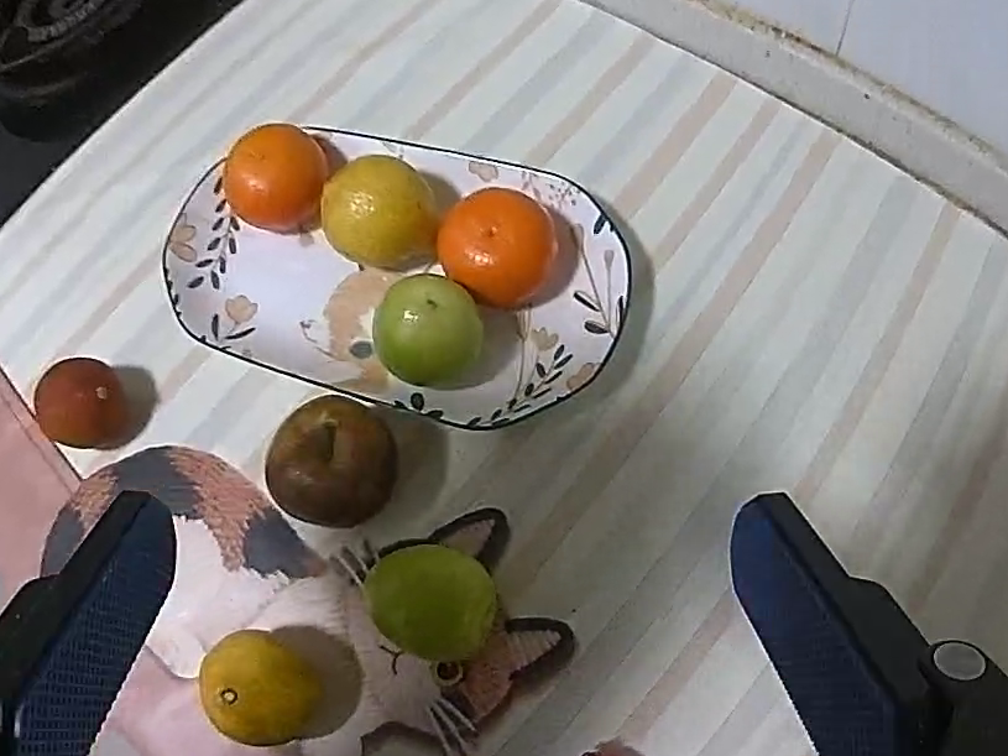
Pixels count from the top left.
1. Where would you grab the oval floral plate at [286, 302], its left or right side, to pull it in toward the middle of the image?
right
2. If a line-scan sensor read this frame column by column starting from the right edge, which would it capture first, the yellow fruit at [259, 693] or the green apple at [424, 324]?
the green apple
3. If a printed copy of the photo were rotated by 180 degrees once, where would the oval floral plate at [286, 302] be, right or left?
right
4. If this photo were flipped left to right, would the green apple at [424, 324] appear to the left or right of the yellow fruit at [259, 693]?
left
